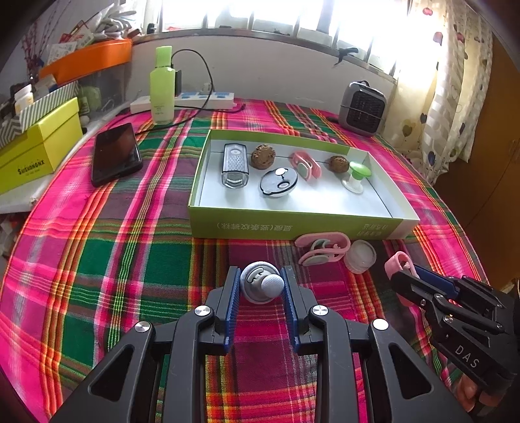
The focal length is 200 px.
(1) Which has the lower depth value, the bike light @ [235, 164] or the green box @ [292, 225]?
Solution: the green box
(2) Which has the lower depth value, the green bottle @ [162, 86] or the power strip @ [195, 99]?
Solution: the green bottle
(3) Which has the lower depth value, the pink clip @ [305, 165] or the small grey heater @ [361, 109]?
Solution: the pink clip
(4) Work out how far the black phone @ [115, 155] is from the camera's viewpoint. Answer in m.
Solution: 0.214 m
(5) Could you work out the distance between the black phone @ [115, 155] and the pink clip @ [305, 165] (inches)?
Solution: 10.2 in
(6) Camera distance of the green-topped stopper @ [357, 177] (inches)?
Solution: 9.2 in
